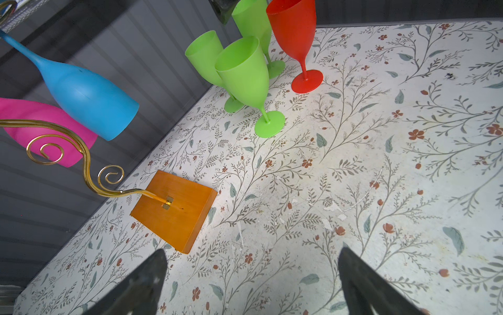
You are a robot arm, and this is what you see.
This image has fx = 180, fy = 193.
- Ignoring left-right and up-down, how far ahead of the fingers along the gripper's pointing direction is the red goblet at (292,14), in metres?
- 0.295 metres
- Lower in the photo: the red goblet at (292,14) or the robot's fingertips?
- the robot's fingertips
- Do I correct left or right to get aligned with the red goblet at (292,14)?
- right
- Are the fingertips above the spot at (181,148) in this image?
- no
